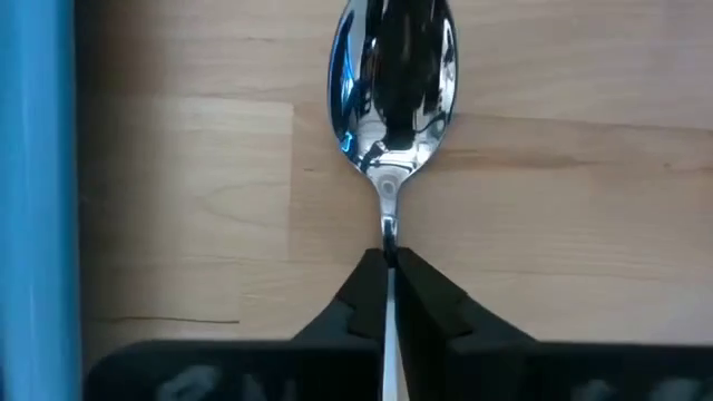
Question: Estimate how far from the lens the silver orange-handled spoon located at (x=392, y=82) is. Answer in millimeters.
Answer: 95 millimeters

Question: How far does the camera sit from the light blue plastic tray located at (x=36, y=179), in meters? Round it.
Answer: 0.08 meters

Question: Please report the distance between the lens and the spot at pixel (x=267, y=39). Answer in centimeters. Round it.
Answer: 10 centimeters

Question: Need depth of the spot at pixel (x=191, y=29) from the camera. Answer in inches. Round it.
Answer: 4 inches

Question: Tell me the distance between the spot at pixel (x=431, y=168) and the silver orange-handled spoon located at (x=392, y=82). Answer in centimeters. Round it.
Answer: 3 centimeters

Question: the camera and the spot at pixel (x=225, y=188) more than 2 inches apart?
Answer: yep

